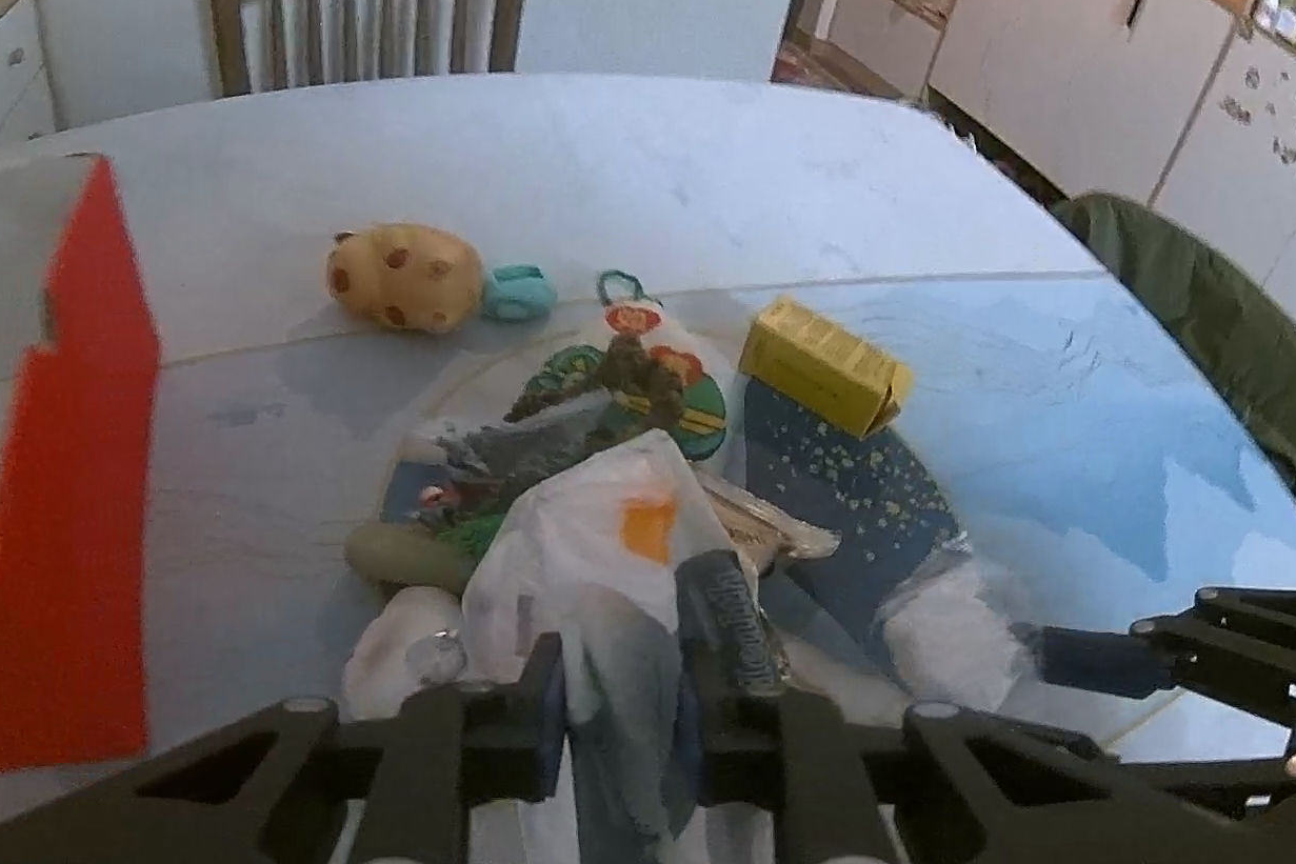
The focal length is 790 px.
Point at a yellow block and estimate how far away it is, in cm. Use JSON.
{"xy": [810, 358], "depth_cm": 34.5}
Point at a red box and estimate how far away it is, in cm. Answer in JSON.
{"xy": [73, 486], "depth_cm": 19.7}
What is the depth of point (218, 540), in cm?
27.1
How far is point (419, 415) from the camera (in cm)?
32.5
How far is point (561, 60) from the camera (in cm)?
121.0
